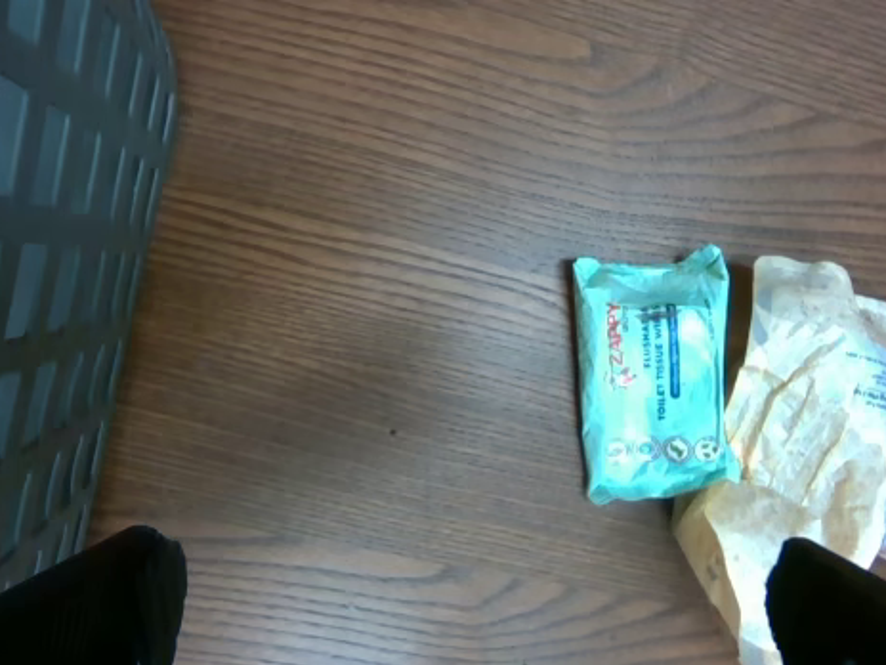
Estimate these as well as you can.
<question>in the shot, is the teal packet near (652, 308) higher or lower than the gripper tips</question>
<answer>higher</answer>
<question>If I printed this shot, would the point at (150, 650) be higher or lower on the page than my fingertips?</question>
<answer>lower</answer>
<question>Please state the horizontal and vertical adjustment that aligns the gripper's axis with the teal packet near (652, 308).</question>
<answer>3.5 in to the right, 1.8 in down</answer>
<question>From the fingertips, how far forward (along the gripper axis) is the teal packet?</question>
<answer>about 8.4 in</answer>
